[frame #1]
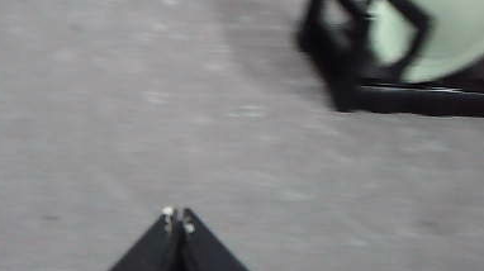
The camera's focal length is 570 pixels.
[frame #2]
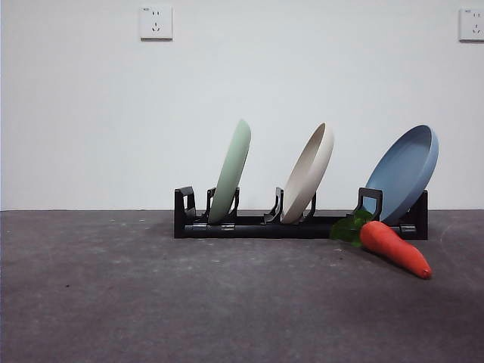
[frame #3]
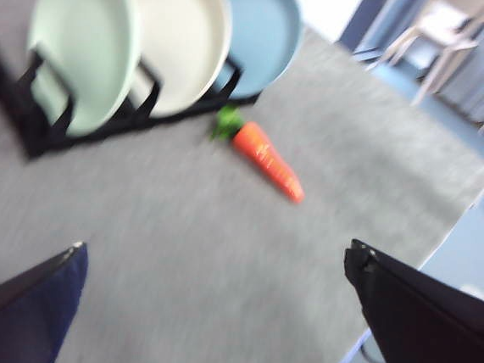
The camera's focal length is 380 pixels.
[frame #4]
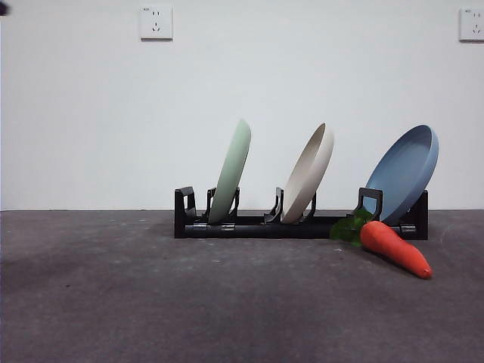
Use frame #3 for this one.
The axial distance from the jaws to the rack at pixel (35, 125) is 330 millimeters.
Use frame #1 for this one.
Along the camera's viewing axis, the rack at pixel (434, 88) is 459 millimeters out.
